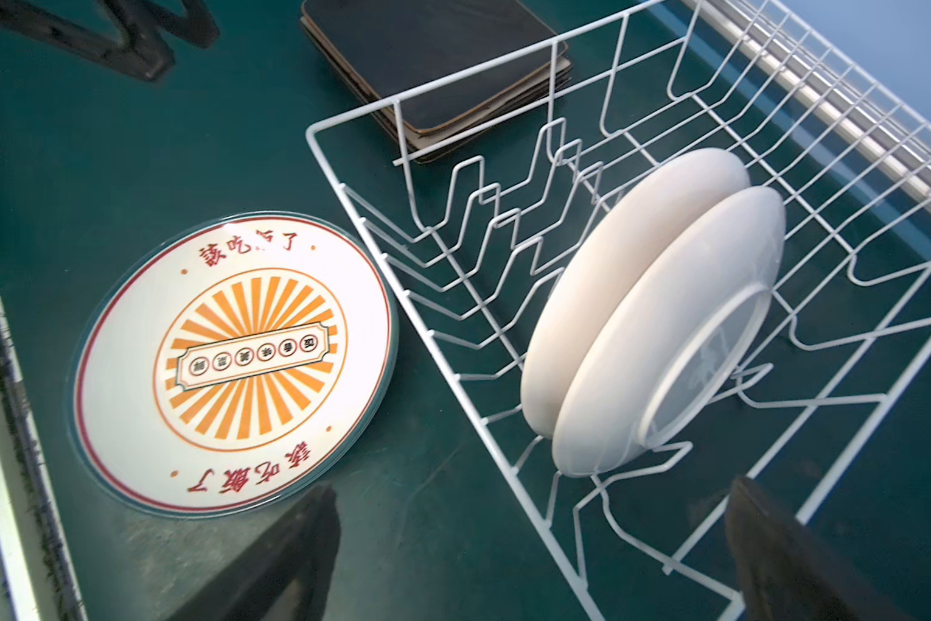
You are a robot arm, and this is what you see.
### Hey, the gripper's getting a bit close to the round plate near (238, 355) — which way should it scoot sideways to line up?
left

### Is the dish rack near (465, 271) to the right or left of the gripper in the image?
left

